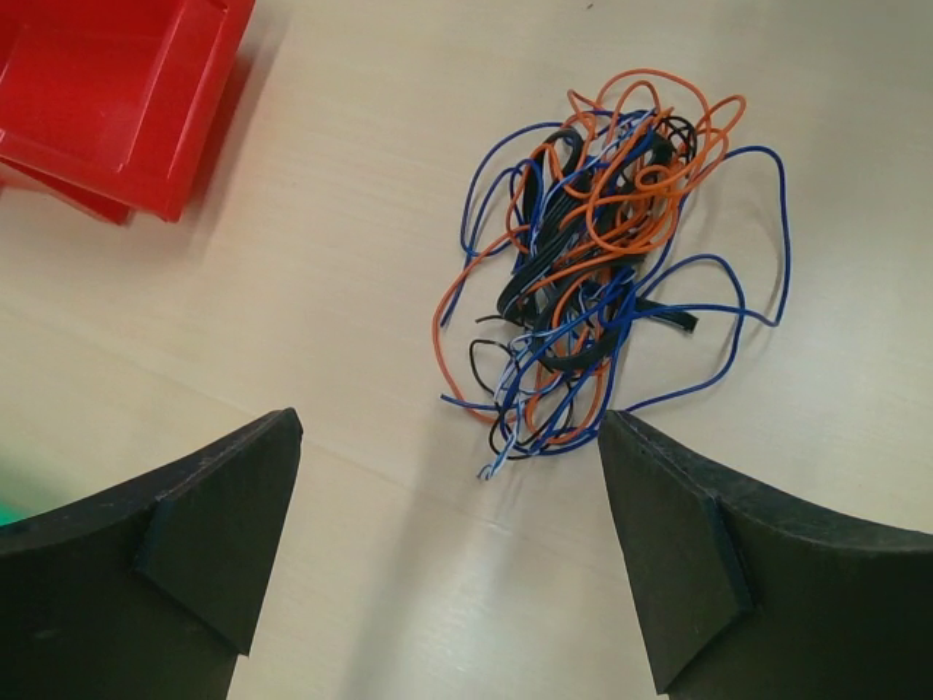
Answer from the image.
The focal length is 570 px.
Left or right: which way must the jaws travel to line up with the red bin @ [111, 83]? left
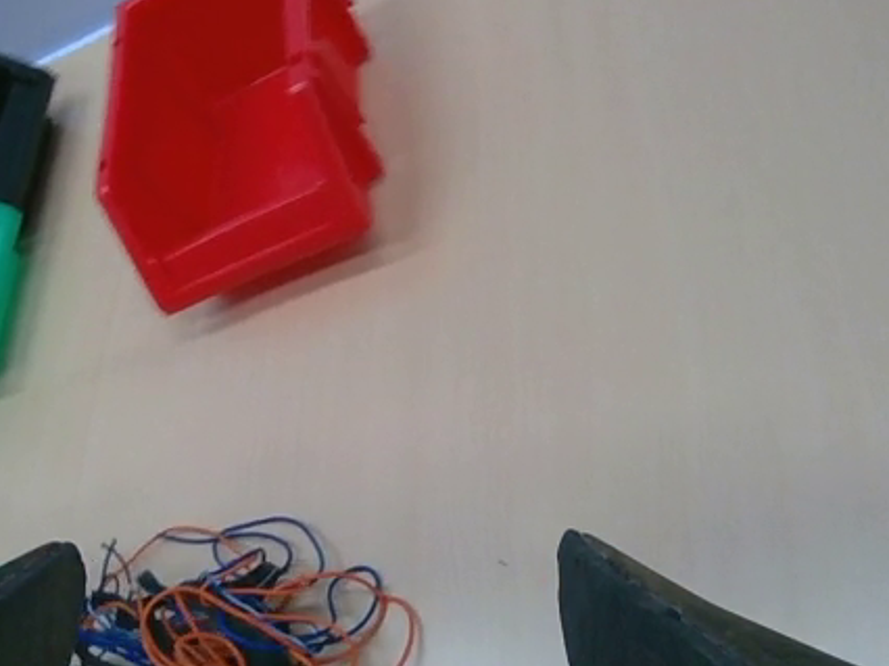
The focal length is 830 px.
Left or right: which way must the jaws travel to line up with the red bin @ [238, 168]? left
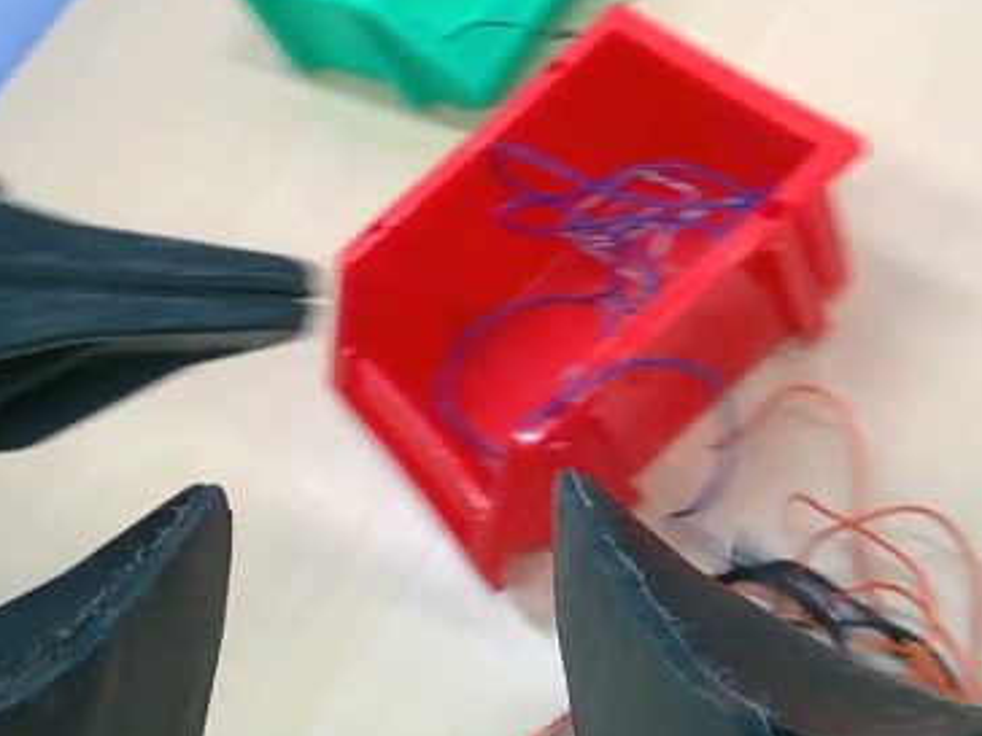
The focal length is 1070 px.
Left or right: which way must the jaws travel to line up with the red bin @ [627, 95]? right
